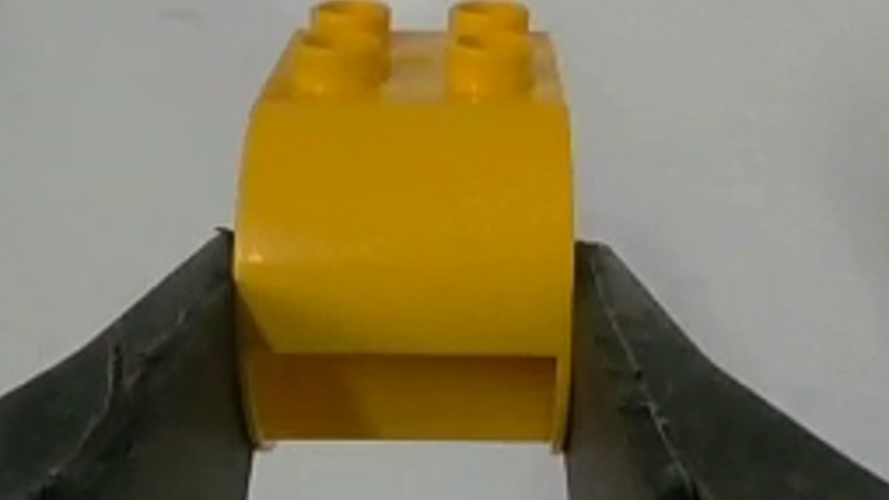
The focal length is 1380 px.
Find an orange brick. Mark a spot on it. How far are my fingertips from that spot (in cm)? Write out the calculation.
Where the fingertips would meet: pixel (409, 268), depth ≈ 14.9 cm
Orange brick: pixel (404, 204), depth ≈ 12.9 cm
Forward = object depth - fingertip depth = 12.9 - 14.9 = -2.0 cm
Right of the fingertips ≈ 0.0 cm
Down from the fingertips ≈ -0.8 cm
Total distance = √(forward² + right² + down²) = √((-2.0)² + 0.0² + (-0.8)²) = 2.2 cm
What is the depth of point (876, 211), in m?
0.324
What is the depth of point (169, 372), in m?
0.104
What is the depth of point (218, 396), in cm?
12.1
